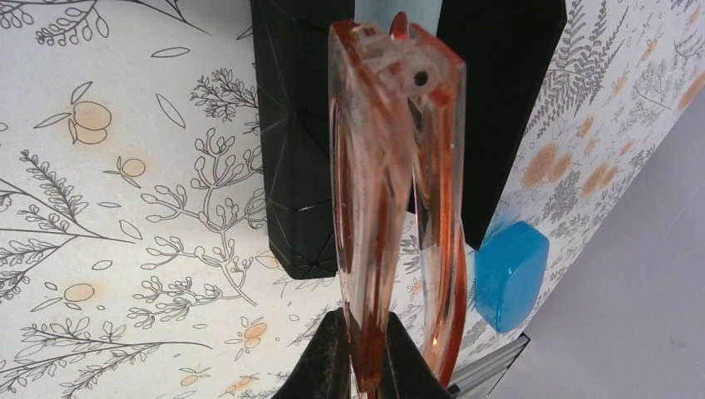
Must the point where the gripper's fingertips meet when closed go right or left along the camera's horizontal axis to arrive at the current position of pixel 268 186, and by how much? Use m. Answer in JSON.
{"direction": "left", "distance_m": 0.036}

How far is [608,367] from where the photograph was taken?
0.554m

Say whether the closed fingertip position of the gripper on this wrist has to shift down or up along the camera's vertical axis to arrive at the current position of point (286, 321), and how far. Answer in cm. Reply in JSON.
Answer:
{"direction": "down", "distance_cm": 3.9}

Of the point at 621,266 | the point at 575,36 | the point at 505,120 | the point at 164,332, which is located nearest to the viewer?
the point at 505,120

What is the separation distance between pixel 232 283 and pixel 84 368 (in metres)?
0.068

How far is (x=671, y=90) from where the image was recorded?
37.9 cm

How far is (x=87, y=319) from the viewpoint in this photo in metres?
0.141

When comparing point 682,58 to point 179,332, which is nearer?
point 179,332

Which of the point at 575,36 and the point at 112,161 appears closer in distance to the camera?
the point at 112,161

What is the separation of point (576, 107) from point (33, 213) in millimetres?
329

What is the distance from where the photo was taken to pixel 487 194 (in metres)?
0.162

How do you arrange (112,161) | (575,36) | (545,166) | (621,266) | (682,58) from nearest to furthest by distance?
1. (112,161)
2. (575,36)
3. (545,166)
4. (682,58)
5. (621,266)

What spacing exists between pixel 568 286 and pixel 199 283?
613 millimetres

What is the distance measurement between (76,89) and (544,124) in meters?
0.273

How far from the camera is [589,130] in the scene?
12.46 inches

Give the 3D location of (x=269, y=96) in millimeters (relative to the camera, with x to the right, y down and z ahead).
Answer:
(-28, -34, 121)

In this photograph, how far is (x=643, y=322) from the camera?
1.694 feet

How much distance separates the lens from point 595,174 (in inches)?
15.24

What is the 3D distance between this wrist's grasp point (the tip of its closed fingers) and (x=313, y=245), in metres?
0.054

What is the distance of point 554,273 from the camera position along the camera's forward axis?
0.515 m

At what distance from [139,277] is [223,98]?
8.0 centimetres

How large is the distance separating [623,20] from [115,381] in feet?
1.222

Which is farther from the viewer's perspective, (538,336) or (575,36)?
(538,336)

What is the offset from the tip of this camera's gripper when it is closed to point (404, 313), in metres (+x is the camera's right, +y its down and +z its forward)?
(0.041, 0.063, 0.208)

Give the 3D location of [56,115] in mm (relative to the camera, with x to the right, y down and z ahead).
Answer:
(-84, -24, 101)

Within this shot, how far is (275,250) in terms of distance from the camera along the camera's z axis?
0.162m

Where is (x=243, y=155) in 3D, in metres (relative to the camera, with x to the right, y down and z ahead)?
(-0.043, -0.017, 0.141)
